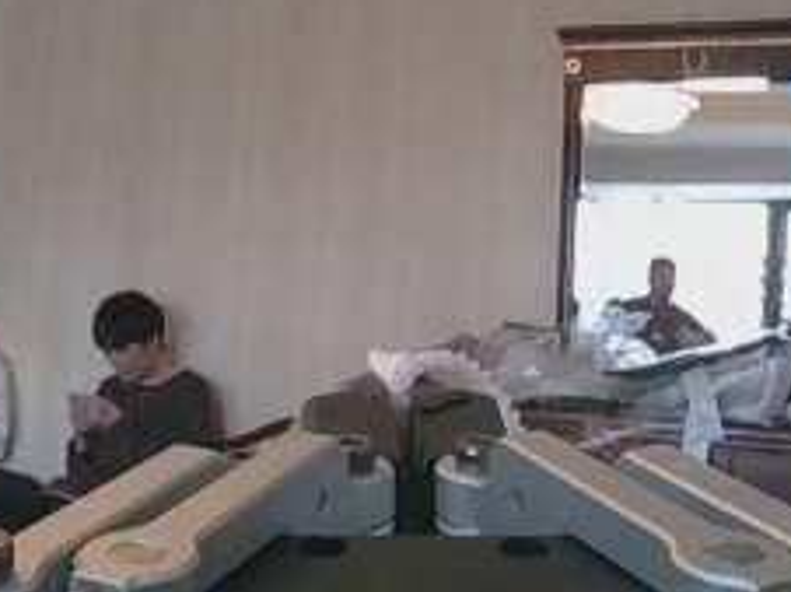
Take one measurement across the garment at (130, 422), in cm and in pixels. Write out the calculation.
Physical span: about 42.1 cm
Edge pixels: (73, 443), (211, 393)
Span in pixels = sqrt((211 - 73)^2 + (443 - 393)^2) = 147 px
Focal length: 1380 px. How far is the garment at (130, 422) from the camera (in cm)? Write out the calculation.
Distance = focal length * physical span / span in pixels = 1380 * 42.1 / 147 = 395.2 cm
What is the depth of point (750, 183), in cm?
356.6
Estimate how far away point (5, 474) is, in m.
4.33
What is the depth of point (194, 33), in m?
4.44
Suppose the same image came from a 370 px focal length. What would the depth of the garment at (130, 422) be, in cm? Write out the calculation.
Distance = focal length * physical span / span in pixels = 370 * 42.1 / 147 = 106.0 cm
